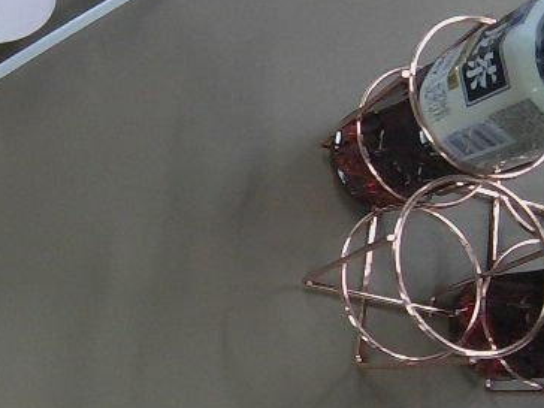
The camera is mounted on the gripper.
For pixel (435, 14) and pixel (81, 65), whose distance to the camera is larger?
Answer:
pixel (435, 14)
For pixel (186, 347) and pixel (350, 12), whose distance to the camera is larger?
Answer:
pixel (350, 12)
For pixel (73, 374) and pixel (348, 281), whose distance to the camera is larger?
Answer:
pixel (348, 281)
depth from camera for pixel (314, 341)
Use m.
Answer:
0.420
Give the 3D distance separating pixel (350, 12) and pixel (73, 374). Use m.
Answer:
0.297
